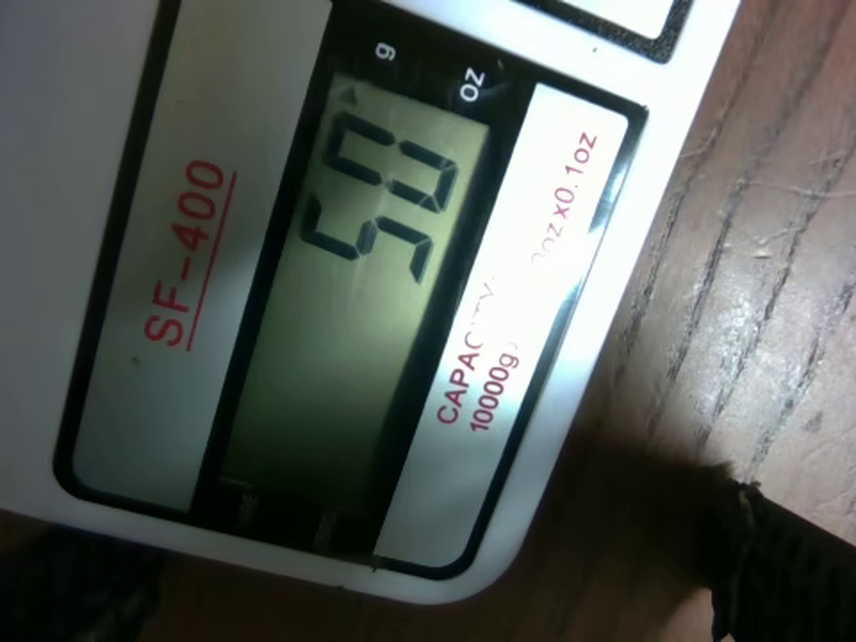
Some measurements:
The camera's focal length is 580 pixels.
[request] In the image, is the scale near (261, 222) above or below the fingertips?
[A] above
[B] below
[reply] [A]
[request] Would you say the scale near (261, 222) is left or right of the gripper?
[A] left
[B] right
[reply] [A]
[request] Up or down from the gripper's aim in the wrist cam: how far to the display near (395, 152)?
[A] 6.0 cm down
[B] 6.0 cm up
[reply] [B]
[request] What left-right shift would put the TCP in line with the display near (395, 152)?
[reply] 0.4 cm to the left
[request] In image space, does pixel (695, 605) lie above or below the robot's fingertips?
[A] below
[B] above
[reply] [A]
